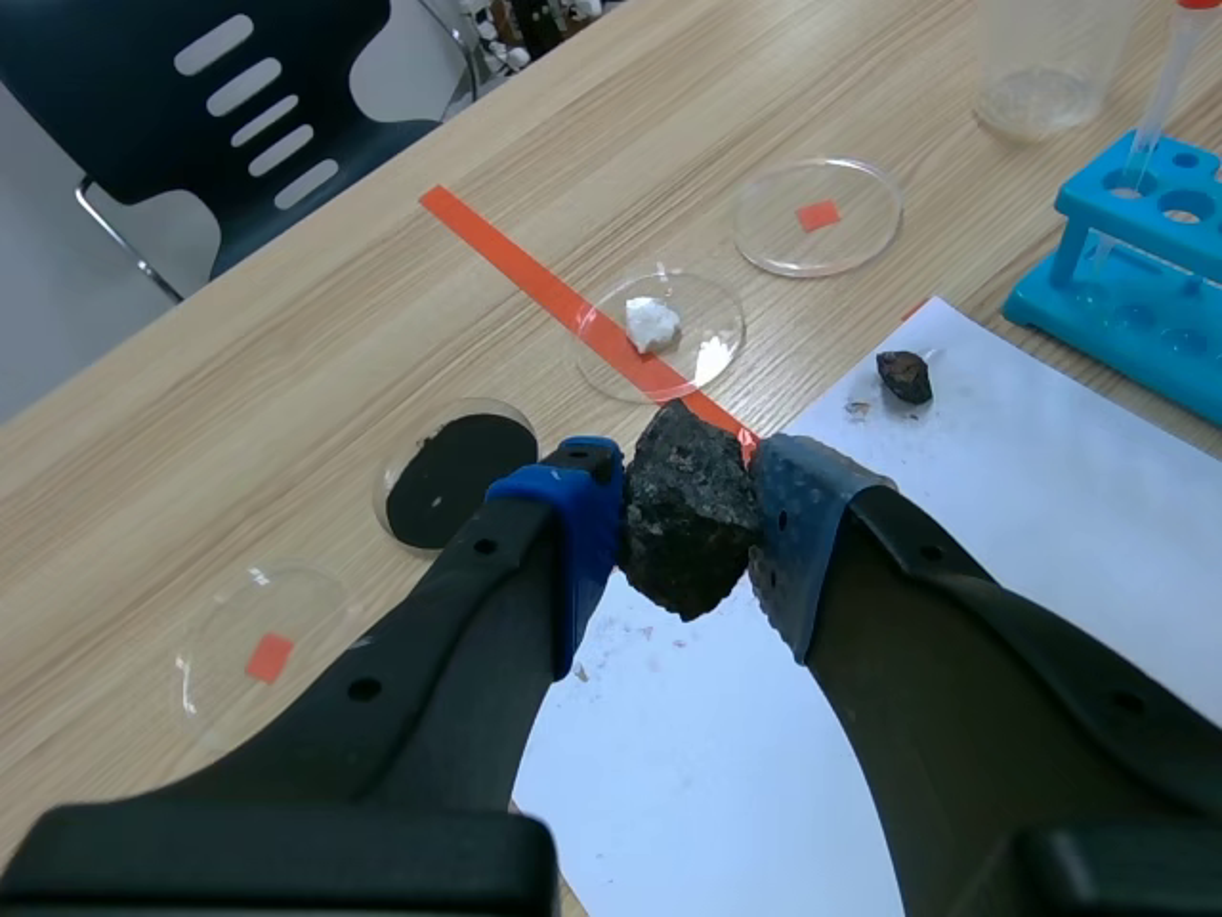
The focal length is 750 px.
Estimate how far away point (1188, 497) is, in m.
0.29
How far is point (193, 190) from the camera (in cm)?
101.6
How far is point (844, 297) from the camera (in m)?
0.39
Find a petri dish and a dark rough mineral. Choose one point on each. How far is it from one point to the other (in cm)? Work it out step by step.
Petri dish: at (812, 218), depth: about 42.3 cm
Dark rough mineral: at (905, 373), depth: about 33.3 cm
Difference across the image: about 10.1 cm
Depth difference = 42.3 - 33.3 = 9.0 cm
Total distance = sqrt(difference across the image^2 + depth difference^2) = sqrt(10.1^2 + 9.0^2) = 13.5 cm
